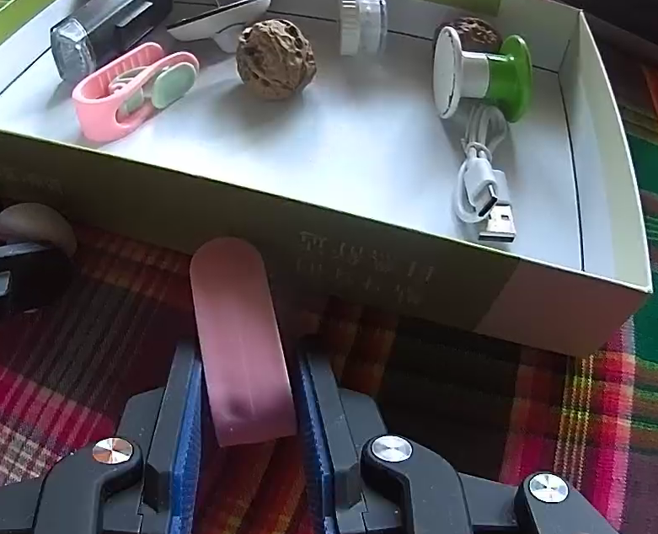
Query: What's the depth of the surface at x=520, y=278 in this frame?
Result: Roughly 11.3cm.
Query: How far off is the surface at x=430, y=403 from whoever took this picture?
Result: Roughly 12.9cm.
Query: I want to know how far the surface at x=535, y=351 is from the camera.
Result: Roughly 13.8cm.
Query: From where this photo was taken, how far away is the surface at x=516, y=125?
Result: Roughly 19.0cm.
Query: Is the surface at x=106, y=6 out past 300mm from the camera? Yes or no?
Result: No.
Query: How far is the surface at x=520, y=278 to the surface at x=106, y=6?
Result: Roughly 18.6cm.
